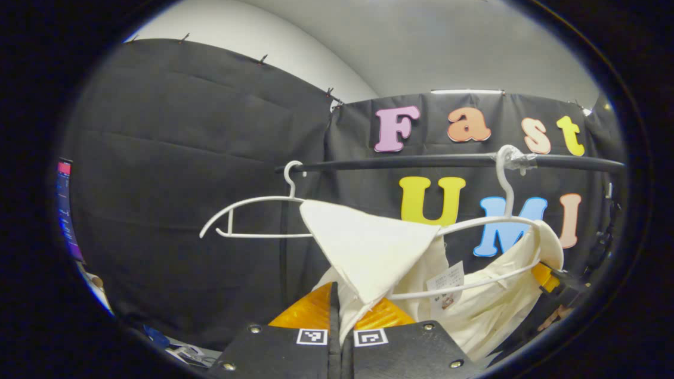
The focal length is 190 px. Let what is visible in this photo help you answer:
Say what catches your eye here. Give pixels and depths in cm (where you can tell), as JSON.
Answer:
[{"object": "white hanger", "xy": [484, 225]}, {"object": "empty hanger", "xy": [257, 207]}, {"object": "cream shirt", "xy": [376, 249]}, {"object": "black rail", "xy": [412, 162], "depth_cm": 29.8}]

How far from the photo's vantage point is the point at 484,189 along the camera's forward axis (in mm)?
658

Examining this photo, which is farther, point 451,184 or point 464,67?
point 464,67

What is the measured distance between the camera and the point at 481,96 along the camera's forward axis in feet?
2.371

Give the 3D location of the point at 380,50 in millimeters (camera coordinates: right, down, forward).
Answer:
(502, -1873, 1638)

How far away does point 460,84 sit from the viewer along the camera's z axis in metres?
1.706

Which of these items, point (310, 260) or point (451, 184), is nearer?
point (451, 184)

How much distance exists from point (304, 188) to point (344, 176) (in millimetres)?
262

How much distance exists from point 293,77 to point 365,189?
3.470 feet

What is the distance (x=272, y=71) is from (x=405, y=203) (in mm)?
1282

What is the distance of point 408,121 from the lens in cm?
99.1

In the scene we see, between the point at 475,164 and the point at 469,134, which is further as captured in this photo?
the point at 469,134

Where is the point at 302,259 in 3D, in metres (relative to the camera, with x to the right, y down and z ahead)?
(-0.214, 0.493, 1.096)

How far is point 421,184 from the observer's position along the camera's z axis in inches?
33.88

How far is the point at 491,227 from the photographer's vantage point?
22.04 inches

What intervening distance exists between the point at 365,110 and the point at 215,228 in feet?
4.006

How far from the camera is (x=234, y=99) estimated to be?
33.72 inches

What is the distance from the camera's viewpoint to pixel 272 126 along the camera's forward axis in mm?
1038
